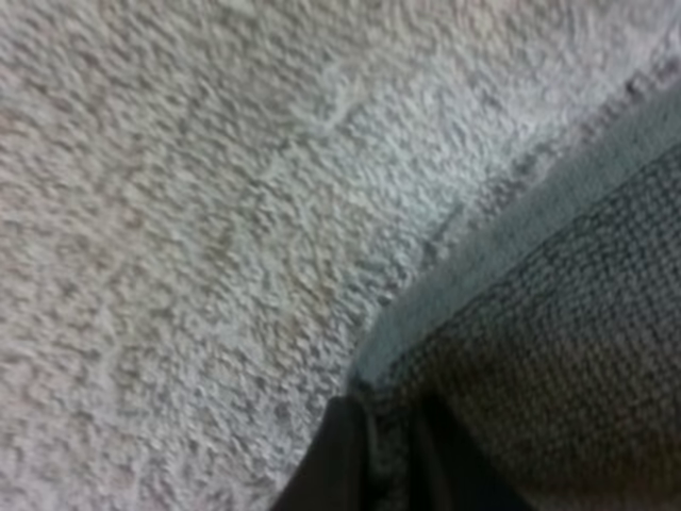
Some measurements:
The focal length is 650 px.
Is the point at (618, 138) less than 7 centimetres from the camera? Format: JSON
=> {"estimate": false}
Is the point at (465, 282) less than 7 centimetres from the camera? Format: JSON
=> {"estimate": false}
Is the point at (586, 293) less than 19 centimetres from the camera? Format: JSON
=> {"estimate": true}
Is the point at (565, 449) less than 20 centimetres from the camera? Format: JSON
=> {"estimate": true}
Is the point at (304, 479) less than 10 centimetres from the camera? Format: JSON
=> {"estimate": true}
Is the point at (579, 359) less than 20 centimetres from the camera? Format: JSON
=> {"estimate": true}
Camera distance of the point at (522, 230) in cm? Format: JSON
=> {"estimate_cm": 9.4}
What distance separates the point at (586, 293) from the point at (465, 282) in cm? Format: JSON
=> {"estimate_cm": 1.7}
